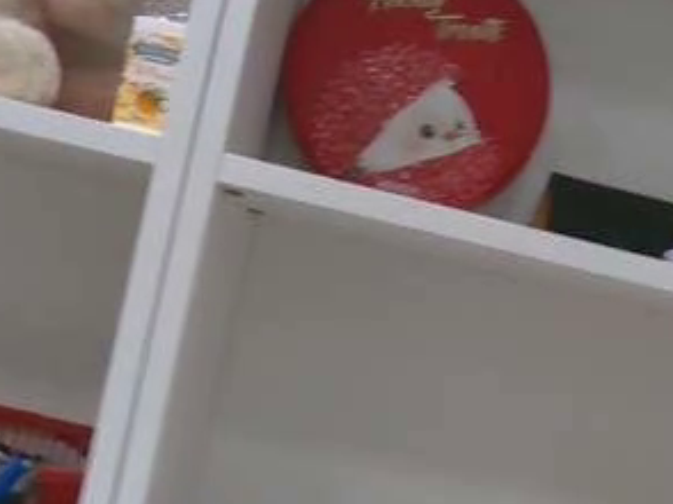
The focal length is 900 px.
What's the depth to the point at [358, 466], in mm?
roughly 791mm
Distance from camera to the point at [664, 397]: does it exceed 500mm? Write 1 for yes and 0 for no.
1
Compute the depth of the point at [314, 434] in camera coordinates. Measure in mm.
roughly 794mm
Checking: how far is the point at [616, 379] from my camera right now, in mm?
roughly 787mm
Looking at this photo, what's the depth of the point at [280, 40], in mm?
roughly 713mm
